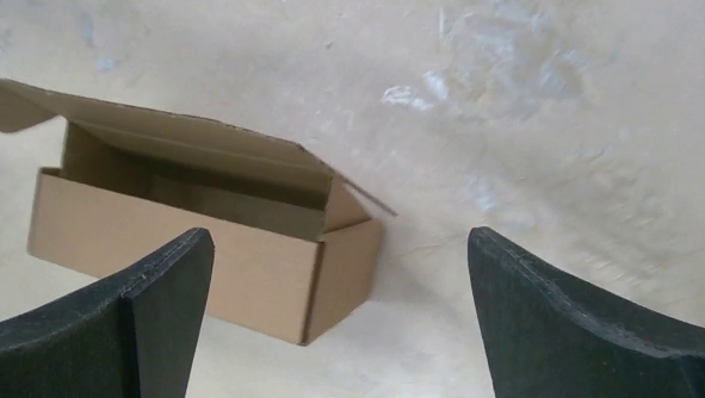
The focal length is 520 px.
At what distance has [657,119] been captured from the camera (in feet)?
0.913

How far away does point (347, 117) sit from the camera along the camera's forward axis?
33.5cm

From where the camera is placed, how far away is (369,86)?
33.2 centimetres

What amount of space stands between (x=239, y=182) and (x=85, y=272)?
104mm

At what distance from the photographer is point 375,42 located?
0.332m

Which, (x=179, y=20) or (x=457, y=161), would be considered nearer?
(x=457, y=161)

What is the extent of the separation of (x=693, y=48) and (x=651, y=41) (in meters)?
0.020

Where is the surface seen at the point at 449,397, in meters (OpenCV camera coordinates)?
(0.056, 0.115, 0.304)

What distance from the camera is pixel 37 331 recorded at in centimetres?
7.4

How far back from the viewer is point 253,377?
1.127 feet

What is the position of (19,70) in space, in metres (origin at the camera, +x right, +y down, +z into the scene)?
(-0.285, -0.110, 0.432)

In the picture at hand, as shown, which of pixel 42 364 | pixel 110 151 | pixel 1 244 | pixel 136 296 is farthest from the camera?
pixel 1 244

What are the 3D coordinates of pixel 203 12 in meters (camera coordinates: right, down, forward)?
(-0.110, -0.138, 0.376)

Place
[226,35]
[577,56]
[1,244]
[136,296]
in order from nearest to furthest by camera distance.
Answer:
[136,296] → [577,56] → [226,35] → [1,244]

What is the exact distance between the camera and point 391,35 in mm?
329

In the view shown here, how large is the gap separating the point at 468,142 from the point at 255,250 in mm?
144

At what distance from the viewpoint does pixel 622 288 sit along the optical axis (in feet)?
0.915

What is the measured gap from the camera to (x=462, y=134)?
1.020 ft

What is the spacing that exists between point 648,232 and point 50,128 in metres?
0.435

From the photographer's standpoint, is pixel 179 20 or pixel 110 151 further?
pixel 179 20

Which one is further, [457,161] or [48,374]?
[457,161]

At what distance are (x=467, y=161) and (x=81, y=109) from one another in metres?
0.211
